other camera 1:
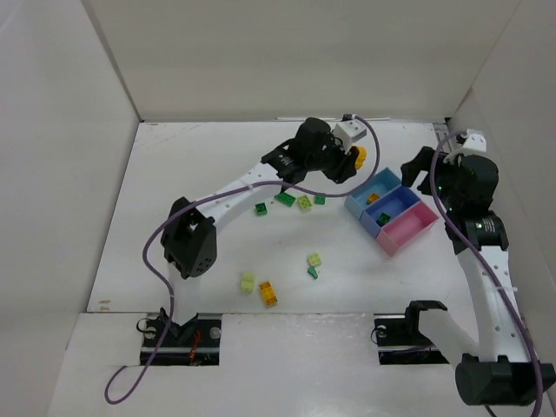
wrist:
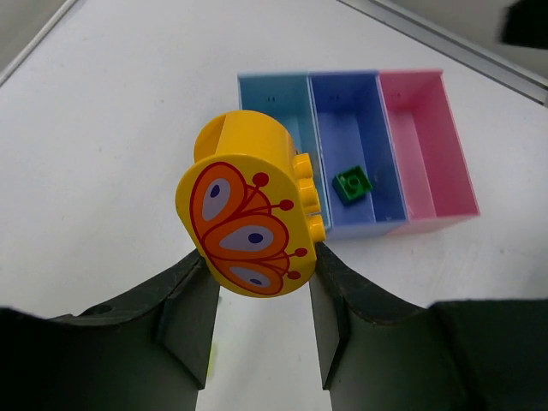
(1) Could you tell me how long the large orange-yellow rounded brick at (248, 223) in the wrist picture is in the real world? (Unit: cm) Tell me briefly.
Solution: Looks like 6.7 centimeters.
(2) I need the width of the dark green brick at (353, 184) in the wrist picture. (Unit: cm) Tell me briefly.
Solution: 3.7 centimeters, roughly.
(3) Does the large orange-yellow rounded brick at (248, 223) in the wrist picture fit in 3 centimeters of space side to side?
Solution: no
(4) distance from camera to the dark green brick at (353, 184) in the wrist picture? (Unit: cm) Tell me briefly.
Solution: Roughly 38.0 centimeters.
